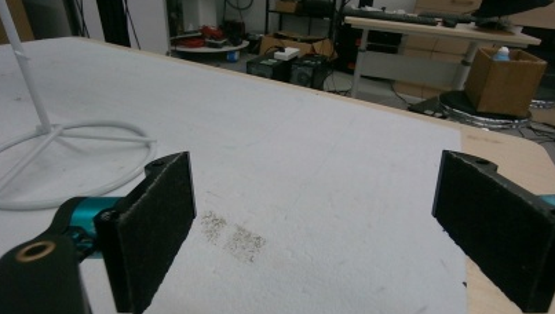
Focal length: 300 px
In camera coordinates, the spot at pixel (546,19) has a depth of 1.92 meters.
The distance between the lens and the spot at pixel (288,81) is 1.82 meters.
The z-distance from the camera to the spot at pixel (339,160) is 0.29 meters.
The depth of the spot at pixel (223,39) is 2.86 meters.
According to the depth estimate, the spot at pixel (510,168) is 0.34 meters from the camera.
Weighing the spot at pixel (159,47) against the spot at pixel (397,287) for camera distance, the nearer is the spot at pixel (397,287).
